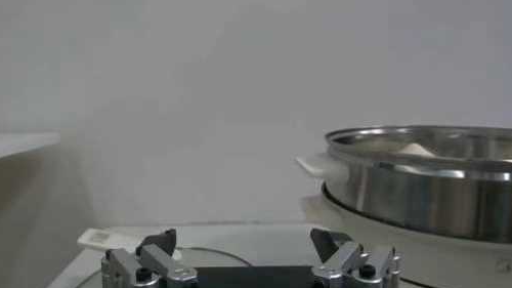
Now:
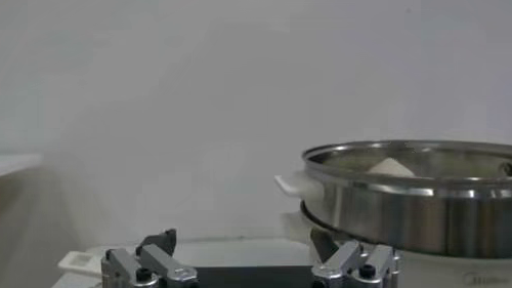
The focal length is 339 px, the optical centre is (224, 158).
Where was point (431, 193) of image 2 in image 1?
[462, 175]
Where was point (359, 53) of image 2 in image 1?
[384, 35]
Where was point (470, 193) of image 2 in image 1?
[505, 175]
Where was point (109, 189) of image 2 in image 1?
[125, 169]
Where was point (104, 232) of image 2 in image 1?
[120, 212]
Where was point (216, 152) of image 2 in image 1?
[233, 134]
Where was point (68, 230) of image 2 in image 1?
[84, 209]
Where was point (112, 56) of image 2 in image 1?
[130, 35]
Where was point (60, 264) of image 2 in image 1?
[79, 241]
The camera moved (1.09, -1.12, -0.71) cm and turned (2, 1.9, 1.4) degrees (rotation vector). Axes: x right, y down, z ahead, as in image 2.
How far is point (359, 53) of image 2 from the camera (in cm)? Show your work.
In image 1: (384, 35)
Lens distortion: small
Without the rotation = (384, 35) rotated by (-2, -1.9, -1.4) degrees = (366, 46)
Disparity in x = 366 − 359 = 7 px, too small to triangulate
Estimated depth ≈ 67.5 cm
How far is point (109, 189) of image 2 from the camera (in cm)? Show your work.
In image 1: (125, 169)
Lens distortion: small
Without the rotation = (125, 169) rotated by (-2, -1.9, -1.4) degrees = (113, 184)
Disparity in y = 184 − 189 = -5 px, too small to triangulate
Estimated depth ≈ 73.0 cm
